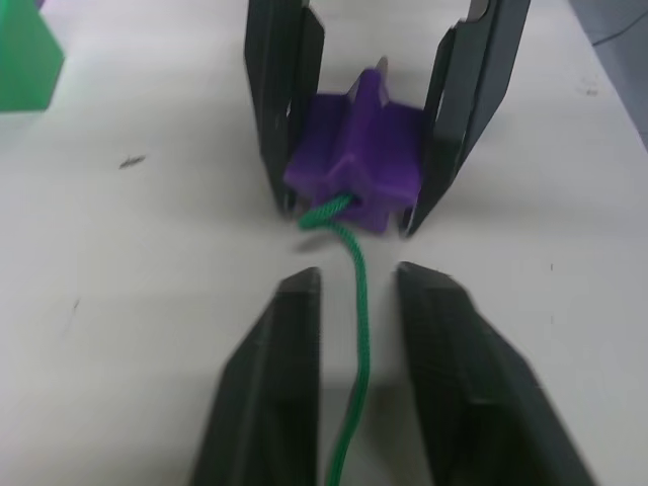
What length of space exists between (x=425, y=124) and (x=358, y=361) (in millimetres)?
59

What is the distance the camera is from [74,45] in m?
0.16

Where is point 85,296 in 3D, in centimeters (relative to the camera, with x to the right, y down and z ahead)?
(-6.2, 1.4, 10.3)

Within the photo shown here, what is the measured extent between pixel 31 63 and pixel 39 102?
13 millimetres

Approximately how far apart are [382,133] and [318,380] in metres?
0.06

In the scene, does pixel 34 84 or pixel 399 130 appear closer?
pixel 399 130

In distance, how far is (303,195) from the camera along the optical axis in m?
0.11

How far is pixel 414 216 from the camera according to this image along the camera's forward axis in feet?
0.34

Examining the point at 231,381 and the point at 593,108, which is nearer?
the point at 231,381

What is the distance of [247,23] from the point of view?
0.09 meters

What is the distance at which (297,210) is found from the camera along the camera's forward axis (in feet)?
0.37

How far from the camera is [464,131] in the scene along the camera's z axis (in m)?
0.09

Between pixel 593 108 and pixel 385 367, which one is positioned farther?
pixel 593 108

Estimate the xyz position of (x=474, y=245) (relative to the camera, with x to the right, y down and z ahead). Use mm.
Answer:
(41, 1, 108)

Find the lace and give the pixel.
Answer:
(362, 306)

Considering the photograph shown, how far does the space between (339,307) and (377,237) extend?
0.91 inches

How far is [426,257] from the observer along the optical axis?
10.6cm

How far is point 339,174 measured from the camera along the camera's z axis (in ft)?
0.30
